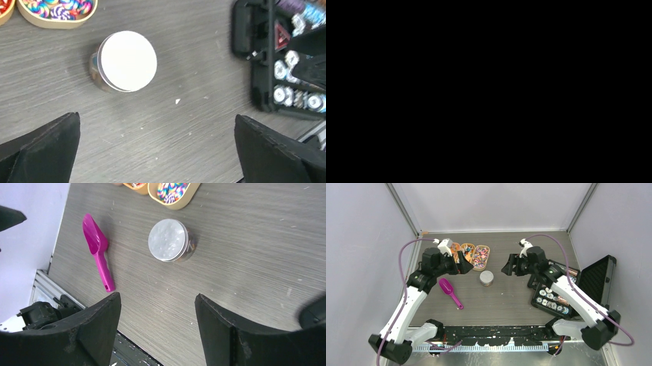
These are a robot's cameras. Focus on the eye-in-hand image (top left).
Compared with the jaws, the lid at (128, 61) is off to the left.
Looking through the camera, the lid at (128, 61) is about 36.0 cm away.
